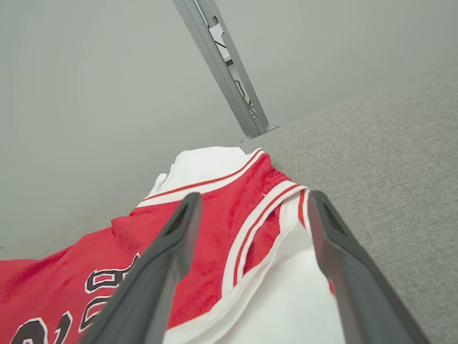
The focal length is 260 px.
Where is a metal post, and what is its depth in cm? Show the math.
Pixel: (214, 53)
Edge pixels: (200, 52), (231, 37)
Size in the image = sqrt((231 - 200)^2 + (52 - 37)^2) = 34 px
Physical size ≈ 7.1 cm
Distance from the camera = focal length * physical size / size in the image = 260 * 7.1 / 34 = 54.3 cm
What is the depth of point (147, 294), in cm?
6.7
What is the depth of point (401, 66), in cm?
56.6
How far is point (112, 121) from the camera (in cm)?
64.2
